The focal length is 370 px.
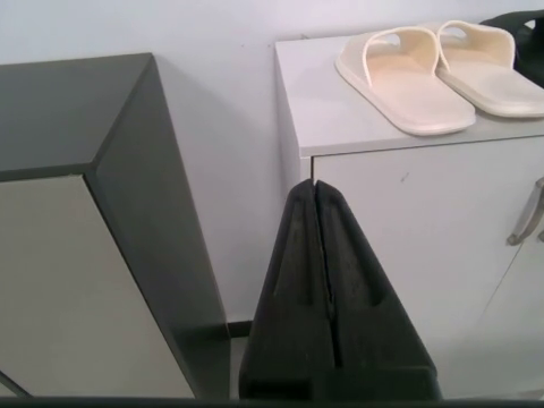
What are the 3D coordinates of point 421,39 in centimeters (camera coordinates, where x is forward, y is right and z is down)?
(34.8, 14.3, -15.8)

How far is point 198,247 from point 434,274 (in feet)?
1.257

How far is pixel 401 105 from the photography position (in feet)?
0.970

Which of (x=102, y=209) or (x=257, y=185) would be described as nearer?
(x=102, y=209)

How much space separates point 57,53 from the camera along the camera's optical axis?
17.99 inches

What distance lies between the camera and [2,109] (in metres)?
0.368

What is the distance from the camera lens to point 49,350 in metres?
0.453

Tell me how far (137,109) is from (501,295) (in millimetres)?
479

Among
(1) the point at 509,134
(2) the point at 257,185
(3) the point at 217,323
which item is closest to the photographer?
(1) the point at 509,134

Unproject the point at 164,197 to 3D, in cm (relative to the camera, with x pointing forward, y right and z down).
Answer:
(46.7, -13.3, -0.8)

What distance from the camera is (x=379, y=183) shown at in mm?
313

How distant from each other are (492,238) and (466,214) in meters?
0.055

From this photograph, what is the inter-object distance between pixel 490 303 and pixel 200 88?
46.8 cm

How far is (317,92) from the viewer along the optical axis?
352 millimetres

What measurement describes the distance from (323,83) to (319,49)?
0.311 feet

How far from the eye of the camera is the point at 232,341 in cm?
90.8

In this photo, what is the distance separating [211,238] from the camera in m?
0.685

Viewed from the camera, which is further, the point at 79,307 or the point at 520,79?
the point at 79,307

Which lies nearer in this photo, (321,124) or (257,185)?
(321,124)

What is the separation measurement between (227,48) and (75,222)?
0.281 meters

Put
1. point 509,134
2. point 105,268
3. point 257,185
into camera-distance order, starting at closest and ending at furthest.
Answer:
point 509,134
point 105,268
point 257,185

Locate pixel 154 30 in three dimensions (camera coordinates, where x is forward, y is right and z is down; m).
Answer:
(0.448, -0.140, -0.208)

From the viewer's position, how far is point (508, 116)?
0.936ft
